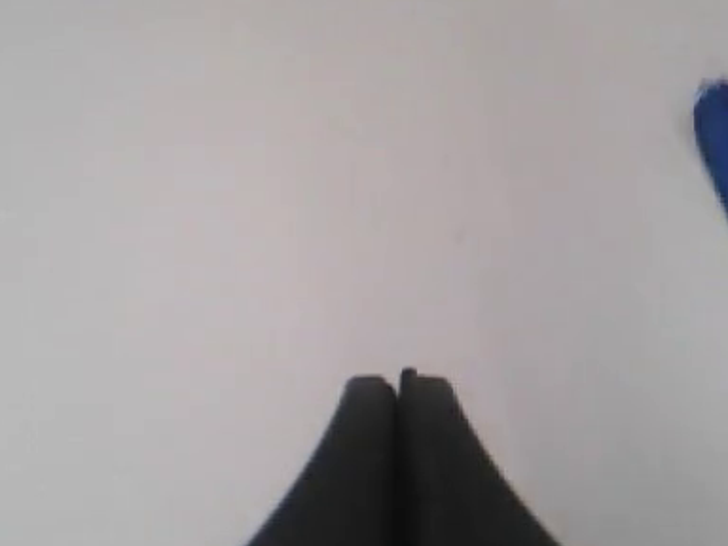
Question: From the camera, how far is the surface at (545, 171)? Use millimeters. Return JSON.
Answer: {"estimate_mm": 489}

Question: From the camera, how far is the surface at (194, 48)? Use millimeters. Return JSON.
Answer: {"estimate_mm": 527}

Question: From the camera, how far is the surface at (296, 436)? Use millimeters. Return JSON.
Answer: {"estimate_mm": 380}

